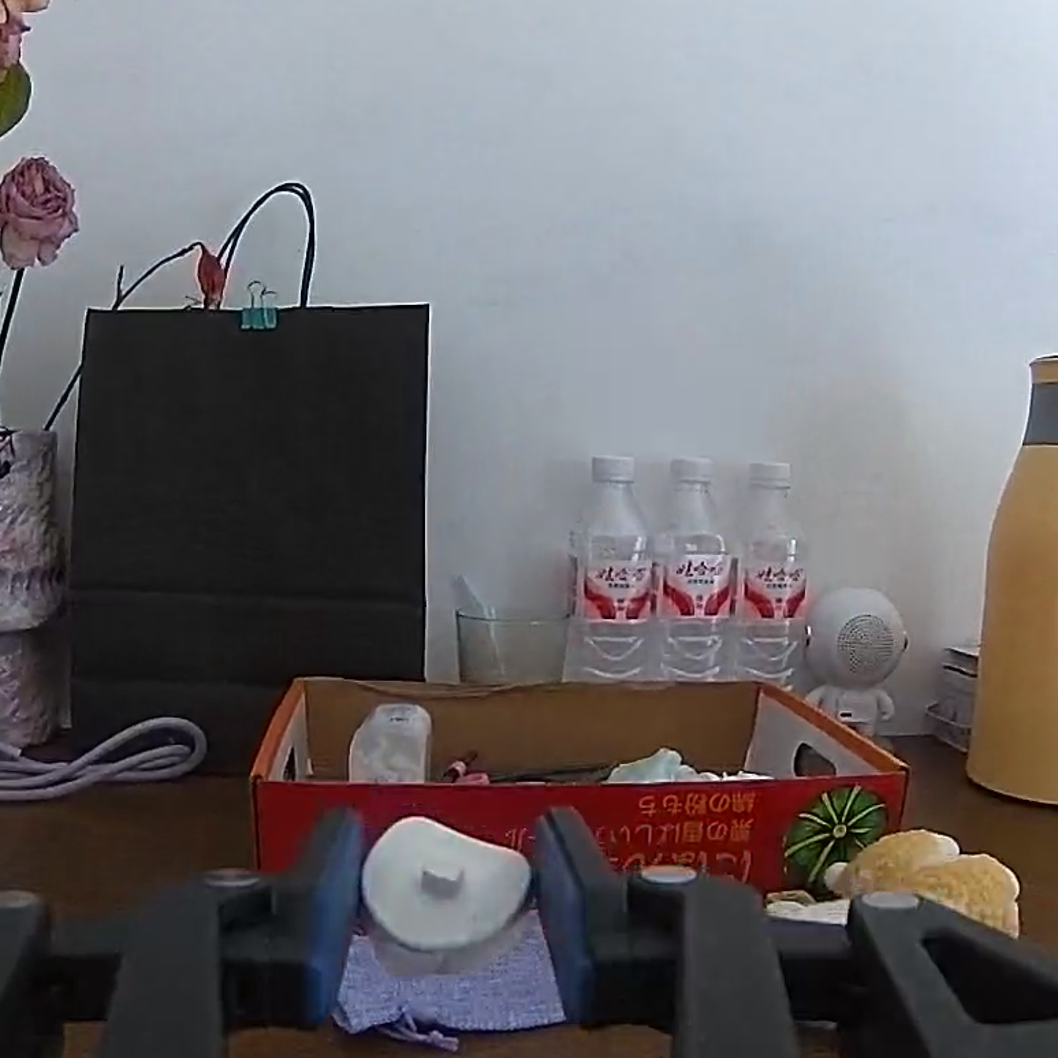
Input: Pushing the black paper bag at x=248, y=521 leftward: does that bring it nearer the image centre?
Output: no
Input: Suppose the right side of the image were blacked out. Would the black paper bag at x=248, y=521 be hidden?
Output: no
